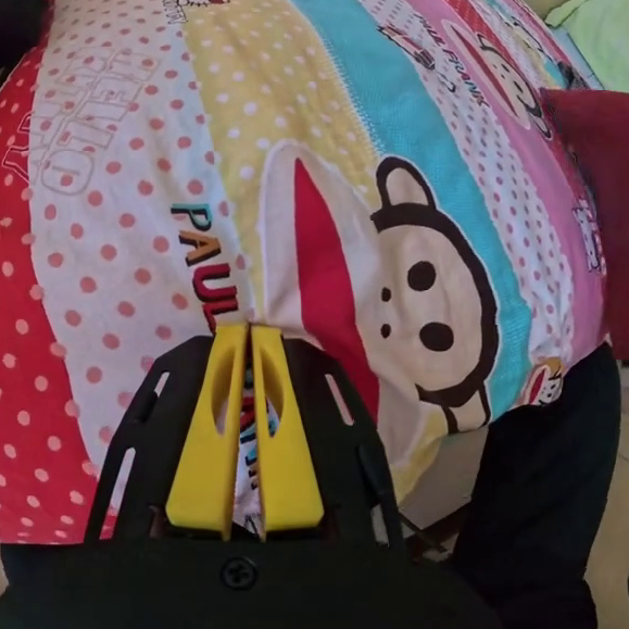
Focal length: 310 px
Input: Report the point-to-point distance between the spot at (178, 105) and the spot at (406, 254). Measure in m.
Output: About 0.166 metres.
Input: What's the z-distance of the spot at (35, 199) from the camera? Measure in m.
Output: About 0.112 metres.
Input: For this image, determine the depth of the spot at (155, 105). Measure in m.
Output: About 0.144 metres.
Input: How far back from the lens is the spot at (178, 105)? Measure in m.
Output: About 0.149 metres.
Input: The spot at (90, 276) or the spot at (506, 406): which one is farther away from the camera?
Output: The spot at (506, 406).
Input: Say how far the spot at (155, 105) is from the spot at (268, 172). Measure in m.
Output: About 0.084 metres.
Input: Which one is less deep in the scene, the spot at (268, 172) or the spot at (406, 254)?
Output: The spot at (268, 172).
